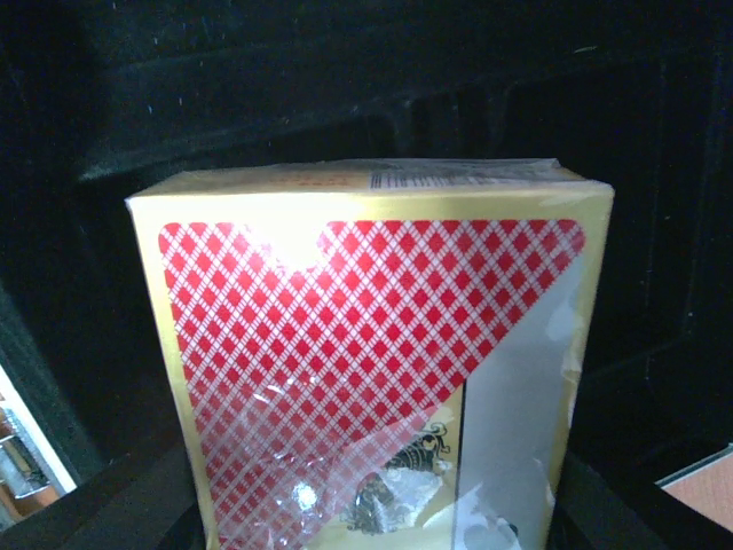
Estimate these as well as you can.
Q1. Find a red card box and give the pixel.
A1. (378, 367)

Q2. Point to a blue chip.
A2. Not in frame

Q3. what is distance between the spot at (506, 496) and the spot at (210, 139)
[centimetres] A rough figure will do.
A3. 9

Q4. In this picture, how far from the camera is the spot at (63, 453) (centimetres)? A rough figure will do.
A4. 8

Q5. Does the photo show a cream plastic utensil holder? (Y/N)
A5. N

